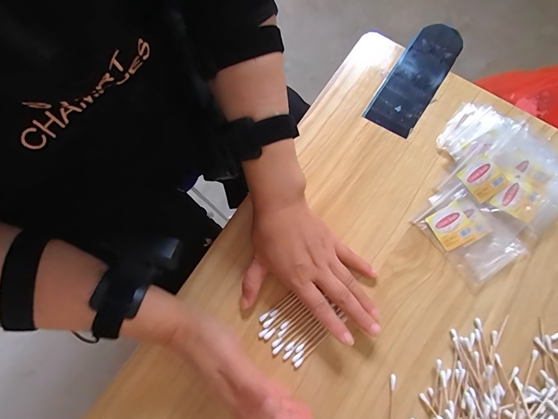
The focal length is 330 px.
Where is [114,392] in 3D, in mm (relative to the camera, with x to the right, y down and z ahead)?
(-169, 190, 351)

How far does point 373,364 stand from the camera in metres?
0.331

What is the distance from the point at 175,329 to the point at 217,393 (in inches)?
2.42

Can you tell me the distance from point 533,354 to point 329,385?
208 mm

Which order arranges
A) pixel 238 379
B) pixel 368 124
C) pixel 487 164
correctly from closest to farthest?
1. pixel 238 379
2. pixel 487 164
3. pixel 368 124

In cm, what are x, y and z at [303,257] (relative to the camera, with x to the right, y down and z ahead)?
(2.5, 4.6, 31.9)

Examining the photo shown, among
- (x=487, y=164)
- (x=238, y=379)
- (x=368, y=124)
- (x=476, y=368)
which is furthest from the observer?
(x=368, y=124)

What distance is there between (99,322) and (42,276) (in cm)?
5.5

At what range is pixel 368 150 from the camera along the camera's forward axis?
38.7 centimetres

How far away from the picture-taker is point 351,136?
1.282 ft

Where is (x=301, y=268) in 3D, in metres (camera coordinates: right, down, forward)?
(0.023, 0.057, 0.318)

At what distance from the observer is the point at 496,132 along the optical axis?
36.0 cm

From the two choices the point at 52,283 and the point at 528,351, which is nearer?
the point at 52,283

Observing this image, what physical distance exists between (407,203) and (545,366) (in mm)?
210

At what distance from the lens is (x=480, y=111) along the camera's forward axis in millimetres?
376

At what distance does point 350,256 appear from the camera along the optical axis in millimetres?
347

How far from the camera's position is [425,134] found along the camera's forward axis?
38.5 centimetres

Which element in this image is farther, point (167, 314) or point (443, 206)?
point (443, 206)

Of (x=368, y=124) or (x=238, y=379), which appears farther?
(x=368, y=124)

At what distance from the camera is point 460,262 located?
34.7 cm

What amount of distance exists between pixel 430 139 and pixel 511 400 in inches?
11.03

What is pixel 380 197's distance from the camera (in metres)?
0.371

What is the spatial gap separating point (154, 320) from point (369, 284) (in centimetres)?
21.3
